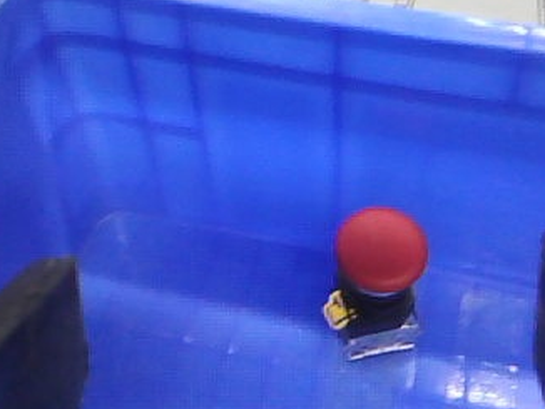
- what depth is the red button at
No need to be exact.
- 33 centimeters
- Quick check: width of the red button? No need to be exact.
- 4 centimeters
